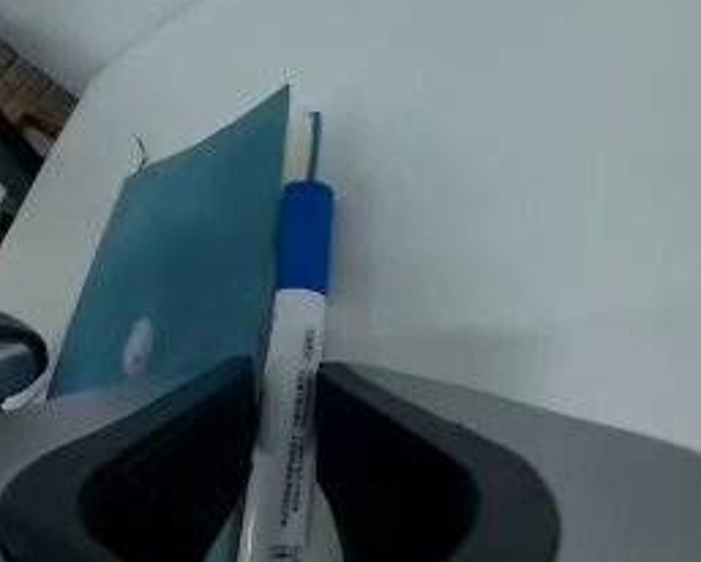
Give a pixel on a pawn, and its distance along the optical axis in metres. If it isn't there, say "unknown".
unknown
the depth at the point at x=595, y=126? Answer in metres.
Close to 0.101 m.
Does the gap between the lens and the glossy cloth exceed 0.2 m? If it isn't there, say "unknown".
unknown
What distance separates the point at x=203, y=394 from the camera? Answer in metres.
It's 0.099 m away.
